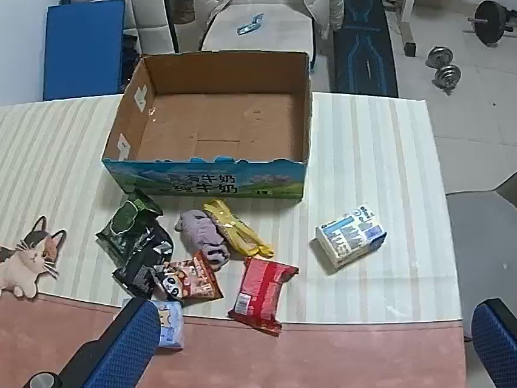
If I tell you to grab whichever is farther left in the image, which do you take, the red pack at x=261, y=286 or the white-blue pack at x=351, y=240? the red pack
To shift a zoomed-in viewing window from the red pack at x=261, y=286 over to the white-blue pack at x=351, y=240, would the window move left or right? right
